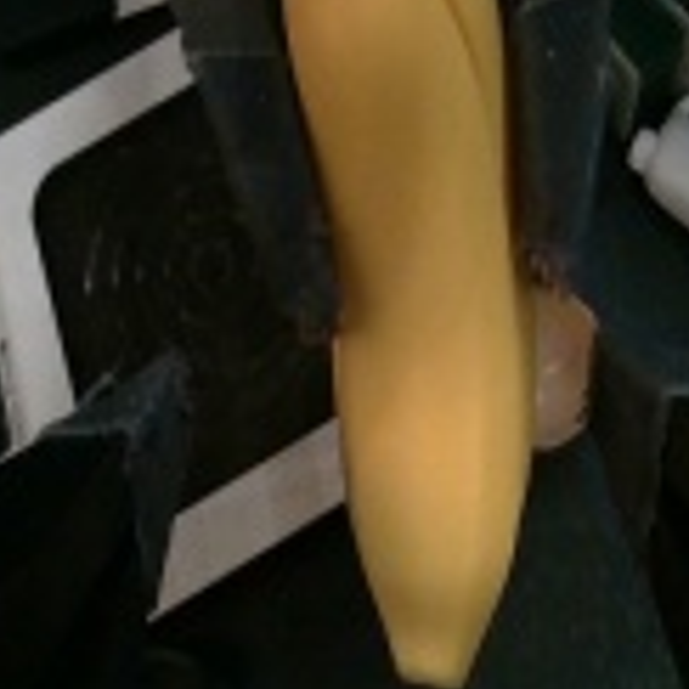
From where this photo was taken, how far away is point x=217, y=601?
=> It's about 13.0 inches away.
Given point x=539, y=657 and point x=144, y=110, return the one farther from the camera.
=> Probably point x=144, y=110.
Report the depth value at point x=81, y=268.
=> Looks like 14.0 inches.
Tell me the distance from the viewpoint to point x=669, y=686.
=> I'd estimate 11.9 inches.
